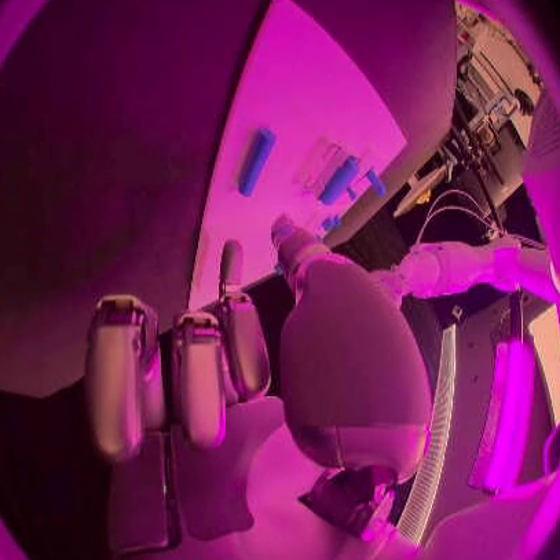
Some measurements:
Input: Judging from the image, how far is the bar located at [257, 158] from the spot at pixel [358, 145] (m)?
Output: 0.174 meters
Input: How far does the board located at [297, 87] lie from the point of view of this shot (m)?
Output: 0.114 meters
Input: closest to cam between the spot at pixel [182, 292] and the spot at pixel [112, 209]?
Output: the spot at pixel [112, 209]
Input: is the bar located at [257, 158] nearer to camera compared to the spot at pixel [120, 176]
Reply YES or NO.
Output: NO
